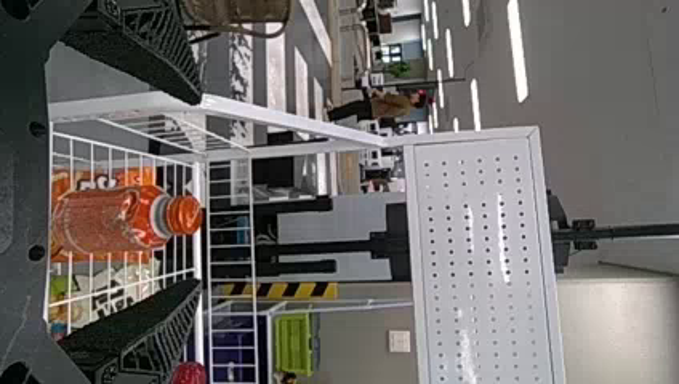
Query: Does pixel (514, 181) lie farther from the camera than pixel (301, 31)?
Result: Nope
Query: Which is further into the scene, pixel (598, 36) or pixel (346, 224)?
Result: Pixel (598, 36)
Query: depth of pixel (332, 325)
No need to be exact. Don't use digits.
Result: Two hundred fourteen centimetres
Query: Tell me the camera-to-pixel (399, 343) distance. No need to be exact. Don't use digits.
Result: Two hundred four centimetres
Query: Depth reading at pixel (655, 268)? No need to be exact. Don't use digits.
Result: Two hundred eight centimetres
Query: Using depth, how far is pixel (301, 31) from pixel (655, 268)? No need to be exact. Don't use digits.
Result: Four hundred forty-nine centimetres
